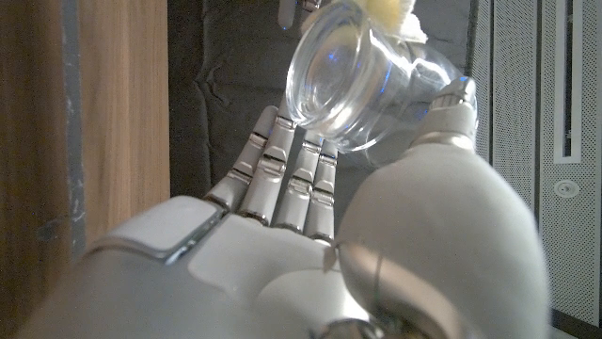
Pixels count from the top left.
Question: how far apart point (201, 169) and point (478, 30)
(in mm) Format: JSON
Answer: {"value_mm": 892}

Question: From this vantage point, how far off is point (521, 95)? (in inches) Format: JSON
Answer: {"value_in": 36.6}

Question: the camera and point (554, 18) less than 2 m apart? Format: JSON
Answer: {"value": true}

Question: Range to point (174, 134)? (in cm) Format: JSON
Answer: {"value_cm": 42.5}

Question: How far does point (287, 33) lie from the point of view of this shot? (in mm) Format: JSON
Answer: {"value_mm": 482}

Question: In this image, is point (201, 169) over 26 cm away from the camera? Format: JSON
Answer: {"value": true}

